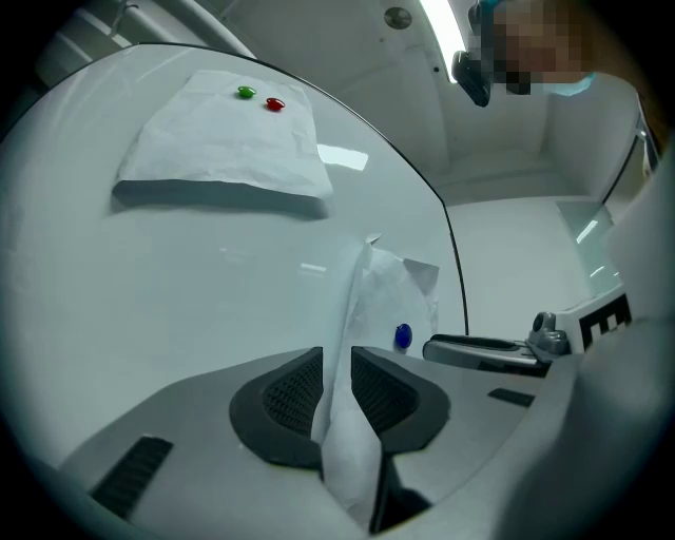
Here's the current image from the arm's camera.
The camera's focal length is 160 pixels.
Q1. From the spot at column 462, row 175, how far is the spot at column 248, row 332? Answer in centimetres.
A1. Around 255.4 cm, point to point.

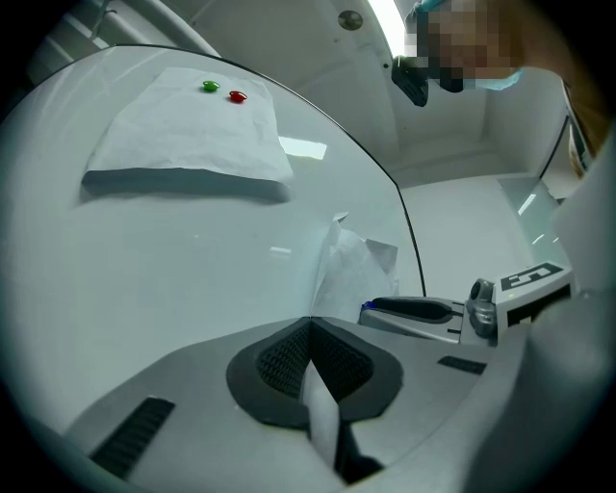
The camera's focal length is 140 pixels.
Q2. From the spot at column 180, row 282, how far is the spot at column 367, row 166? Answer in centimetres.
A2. Around 45.7 cm, point to point.

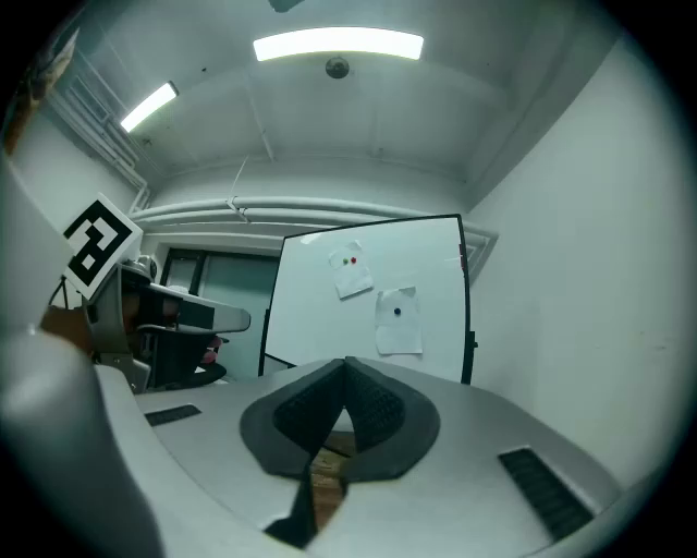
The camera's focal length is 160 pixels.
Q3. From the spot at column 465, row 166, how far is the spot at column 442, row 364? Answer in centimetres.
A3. Around 265.3 cm, point to point.

